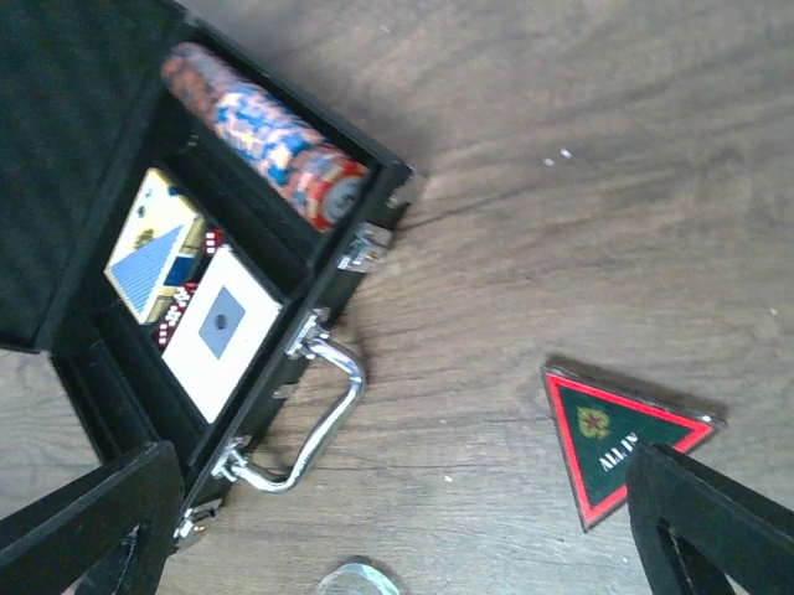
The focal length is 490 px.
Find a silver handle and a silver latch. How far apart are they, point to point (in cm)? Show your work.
Silver handle: pixel (232, 465), depth ≈ 27.7 cm
Silver latch: pixel (365, 254), depth ≈ 23.8 cm
Difference in the image plane ≈ 14.2 cm
Depth difference = 27.7 - 23.8 = 3.9 cm
Distance = √(difference in the image plane² + depth difference²) = √(14.2² + 3.9²) = 14.7 cm
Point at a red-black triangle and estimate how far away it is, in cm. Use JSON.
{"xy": [602, 420], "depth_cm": 18.9}
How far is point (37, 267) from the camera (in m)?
0.37
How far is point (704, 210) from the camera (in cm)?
18.5
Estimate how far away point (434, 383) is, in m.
0.24
